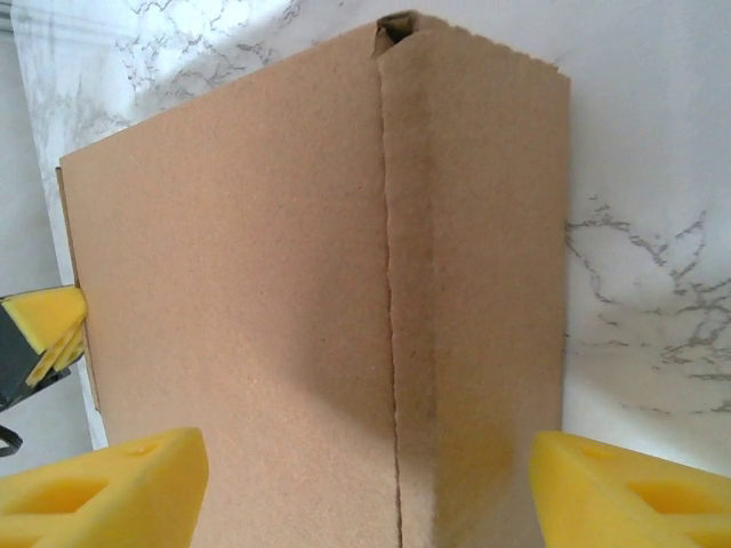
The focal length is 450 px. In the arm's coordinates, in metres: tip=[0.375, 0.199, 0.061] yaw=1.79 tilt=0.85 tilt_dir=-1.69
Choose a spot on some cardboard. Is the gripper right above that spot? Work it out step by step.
Cardboard: at (318, 250)
Spot straight below the gripper: (368, 451)
Offset right in the picture ~ -0.010 m
Offset up in the picture ~ 0.041 m
Picture right, in the arm's axes = (cos(yaw), sin(yaw)) = (cos(1.79), sin(1.79)) = (-0.217, 0.976)
Picture up, in the arm's axes = (-sin(yaw), cos(yaw)) = (-0.976, -0.217)
Move = offset right * picture right + offset up * picture up = -0.010 * (-0.217, 0.976) + 0.041 * (-0.976, -0.217) = (-0.038, -0.019) m
Goal = tip + move = (0.375, 0.199) + (-0.038, -0.019) = (0.337, 0.180) m
Distance to move = sqrt((-0.038)**2 + (-0.019)**2) = 0.042 m
Lined up (within 0.02 m)? 0.042 >= 0.02, so no
